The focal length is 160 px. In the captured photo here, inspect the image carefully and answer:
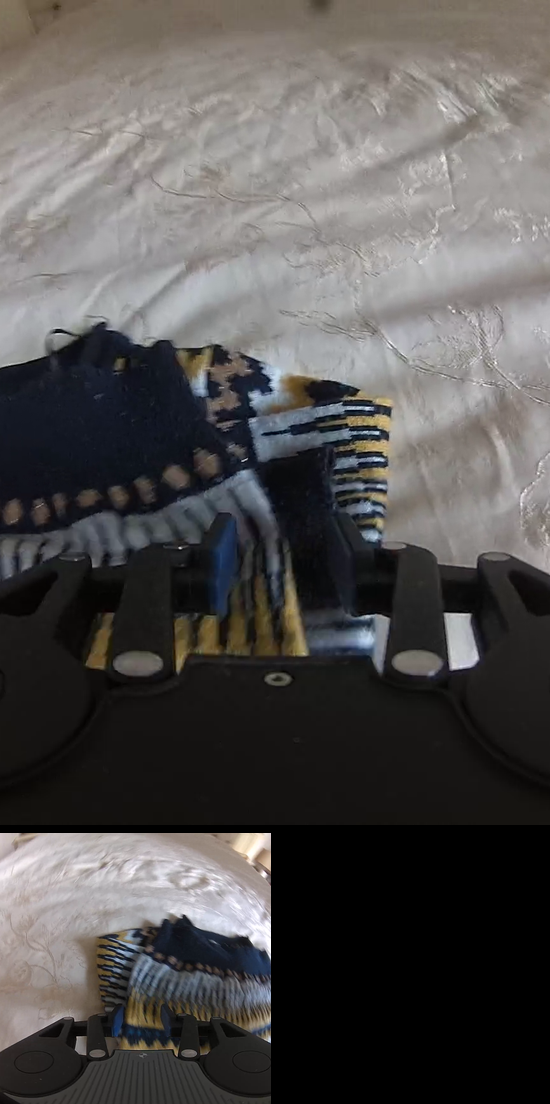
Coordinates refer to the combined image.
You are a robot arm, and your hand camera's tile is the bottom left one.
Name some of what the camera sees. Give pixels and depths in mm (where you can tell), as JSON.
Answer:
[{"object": "white bedspread", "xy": [40, 937], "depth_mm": 209}, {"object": "lamp", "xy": [265, 860]}, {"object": "small knitted sweater", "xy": [196, 979], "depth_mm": 209}]

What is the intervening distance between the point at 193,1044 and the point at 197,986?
151 mm

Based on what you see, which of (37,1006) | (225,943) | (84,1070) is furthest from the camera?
(225,943)

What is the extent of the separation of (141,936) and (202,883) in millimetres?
358

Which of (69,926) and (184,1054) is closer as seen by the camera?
(184,1054)

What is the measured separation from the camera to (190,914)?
30.5 cm

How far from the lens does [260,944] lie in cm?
32.7

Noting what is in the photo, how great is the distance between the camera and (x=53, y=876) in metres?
0.294

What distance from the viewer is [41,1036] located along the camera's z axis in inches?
2.76

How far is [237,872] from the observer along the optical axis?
2.193ft

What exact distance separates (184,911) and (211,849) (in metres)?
0.954

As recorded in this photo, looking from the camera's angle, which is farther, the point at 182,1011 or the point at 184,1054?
the point at 182,1011

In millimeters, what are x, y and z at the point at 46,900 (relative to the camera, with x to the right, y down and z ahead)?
(-177, -136, 251)

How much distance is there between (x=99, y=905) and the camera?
26.4 cm

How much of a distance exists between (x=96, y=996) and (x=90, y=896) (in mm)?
198

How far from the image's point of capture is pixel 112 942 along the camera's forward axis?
0.210 m

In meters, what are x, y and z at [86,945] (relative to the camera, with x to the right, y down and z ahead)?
(-0.071, -0.034, 0.219)

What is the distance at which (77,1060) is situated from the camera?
2.14 inches
